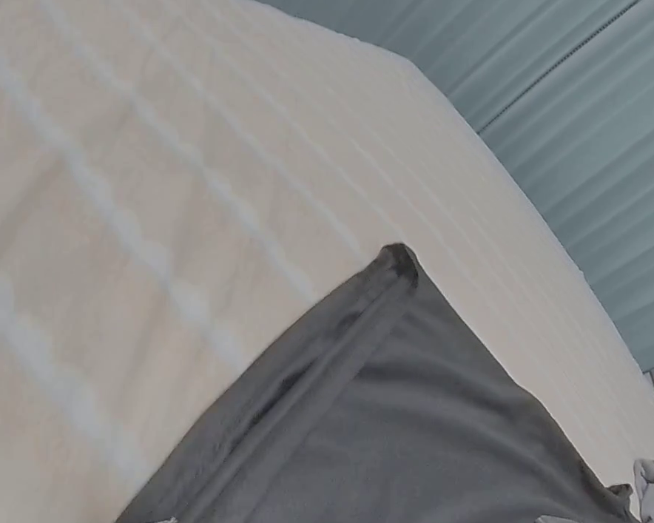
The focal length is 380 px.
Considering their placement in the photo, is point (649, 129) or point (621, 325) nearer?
point (649, 129)

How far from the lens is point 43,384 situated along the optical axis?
13.0cm

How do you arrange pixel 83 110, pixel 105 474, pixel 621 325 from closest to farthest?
1. pixel 105 474
2. pixel 83 110
3. pixel 621 325

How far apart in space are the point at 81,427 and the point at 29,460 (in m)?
0.024

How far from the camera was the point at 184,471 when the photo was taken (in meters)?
0.138

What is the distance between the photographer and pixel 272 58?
0.474m

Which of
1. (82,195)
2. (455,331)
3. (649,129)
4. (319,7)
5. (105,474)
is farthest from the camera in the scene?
(319,7)

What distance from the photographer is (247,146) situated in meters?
0.313

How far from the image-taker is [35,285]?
151mm

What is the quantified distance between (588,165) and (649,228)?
0.354 metres

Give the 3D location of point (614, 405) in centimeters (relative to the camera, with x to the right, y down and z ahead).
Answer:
(56.1, 25.8, 59.0)

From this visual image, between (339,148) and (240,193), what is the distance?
0.596 feet

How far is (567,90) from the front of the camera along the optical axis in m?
1.235

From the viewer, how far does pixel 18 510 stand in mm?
97

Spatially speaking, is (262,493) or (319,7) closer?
(262,493)

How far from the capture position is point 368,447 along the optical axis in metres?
0.197

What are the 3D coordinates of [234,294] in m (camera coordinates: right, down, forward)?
(-0.052, 0.018, 0.217)

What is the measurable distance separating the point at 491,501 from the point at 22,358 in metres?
0.298

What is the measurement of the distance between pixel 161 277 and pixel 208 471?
0.332 ft

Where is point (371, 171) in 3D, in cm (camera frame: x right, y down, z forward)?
(4.9, -10.1, 43.4)

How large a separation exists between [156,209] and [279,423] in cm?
14.0

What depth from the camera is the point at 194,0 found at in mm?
454

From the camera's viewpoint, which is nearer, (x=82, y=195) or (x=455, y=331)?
(x=82, y=195)
